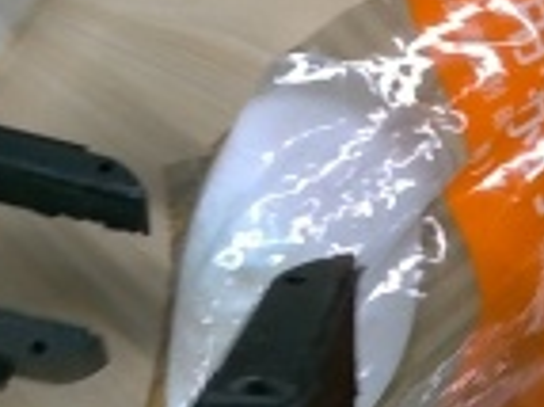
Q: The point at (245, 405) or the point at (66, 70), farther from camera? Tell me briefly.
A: the point at (66, 70)
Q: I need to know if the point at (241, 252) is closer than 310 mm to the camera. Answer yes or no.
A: yes
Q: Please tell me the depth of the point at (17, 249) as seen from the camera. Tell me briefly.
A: 291 mm.
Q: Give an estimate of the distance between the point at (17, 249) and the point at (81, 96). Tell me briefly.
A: About 58 mm, straight-line.
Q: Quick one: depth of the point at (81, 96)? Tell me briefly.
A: It's roughly 309 mm from the lens.
